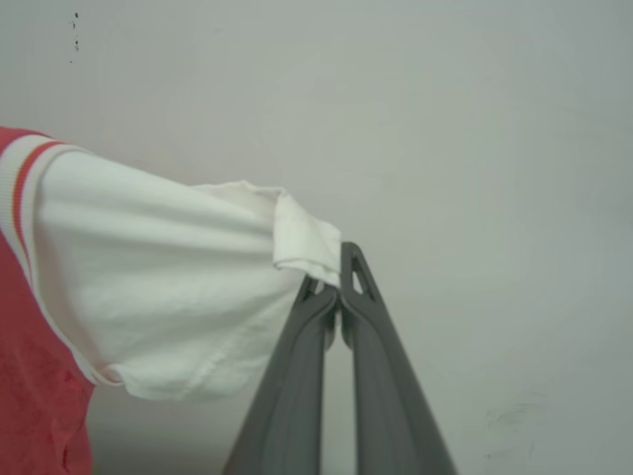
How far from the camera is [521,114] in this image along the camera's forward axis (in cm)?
33.3

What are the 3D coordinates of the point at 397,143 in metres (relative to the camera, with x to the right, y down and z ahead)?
(0.094, -0.109, 0.366)

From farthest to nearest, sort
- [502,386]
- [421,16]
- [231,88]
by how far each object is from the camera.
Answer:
1. [502,386]
2. [231,88]
3. [421,16]

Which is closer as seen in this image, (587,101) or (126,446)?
(587,101)

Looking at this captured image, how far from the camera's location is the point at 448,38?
0.308 meters

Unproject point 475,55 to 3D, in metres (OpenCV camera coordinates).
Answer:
(0.163, -0.187, 0.314)

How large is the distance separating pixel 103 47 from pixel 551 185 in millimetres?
518

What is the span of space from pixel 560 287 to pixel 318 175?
1.206 feet

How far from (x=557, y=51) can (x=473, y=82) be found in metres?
0.086

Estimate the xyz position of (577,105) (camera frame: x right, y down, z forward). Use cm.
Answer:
(28.2, -14.3, 32.2)

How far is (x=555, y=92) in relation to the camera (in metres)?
0.319

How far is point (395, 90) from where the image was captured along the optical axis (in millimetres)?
345

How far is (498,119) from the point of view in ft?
1.121

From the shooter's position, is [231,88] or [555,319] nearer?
[231,88]

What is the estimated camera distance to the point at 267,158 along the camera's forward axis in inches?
14.54

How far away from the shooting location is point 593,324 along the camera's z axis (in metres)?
0.438

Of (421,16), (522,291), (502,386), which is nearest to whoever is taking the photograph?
(421,16)

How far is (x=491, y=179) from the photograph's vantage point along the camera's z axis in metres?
0.376

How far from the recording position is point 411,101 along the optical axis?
34.8cm

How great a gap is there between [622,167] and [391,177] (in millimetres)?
266

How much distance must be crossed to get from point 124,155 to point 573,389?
2.402 ft

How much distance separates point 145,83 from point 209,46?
0.079m

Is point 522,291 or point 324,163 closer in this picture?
point 324,163
